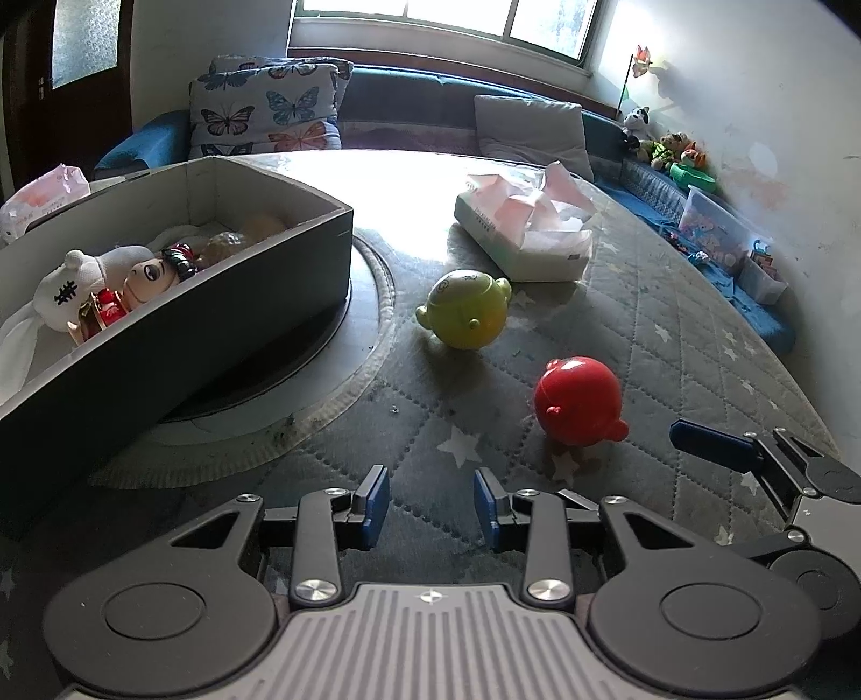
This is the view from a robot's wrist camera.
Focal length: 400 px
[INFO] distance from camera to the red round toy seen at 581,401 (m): 0.190
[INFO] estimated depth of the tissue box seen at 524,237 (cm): 29.5
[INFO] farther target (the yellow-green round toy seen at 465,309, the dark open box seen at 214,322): yellow-green round toy
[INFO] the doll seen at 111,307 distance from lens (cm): 16.7
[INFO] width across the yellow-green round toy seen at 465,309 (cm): 4.8
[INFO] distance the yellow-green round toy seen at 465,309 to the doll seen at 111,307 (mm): 205
